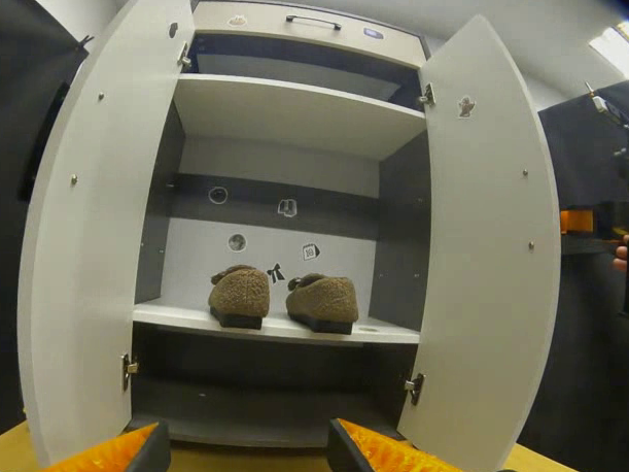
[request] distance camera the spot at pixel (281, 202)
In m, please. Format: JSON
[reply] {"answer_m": 0.760}
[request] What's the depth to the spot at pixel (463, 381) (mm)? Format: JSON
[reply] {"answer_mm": 375}
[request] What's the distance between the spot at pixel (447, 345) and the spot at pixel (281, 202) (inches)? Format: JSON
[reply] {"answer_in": 19.7}
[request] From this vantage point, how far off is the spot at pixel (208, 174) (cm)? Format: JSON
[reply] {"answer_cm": 74.0}
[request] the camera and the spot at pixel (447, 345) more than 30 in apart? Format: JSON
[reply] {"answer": false}
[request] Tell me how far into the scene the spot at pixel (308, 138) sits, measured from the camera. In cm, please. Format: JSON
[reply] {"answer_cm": 73.4}
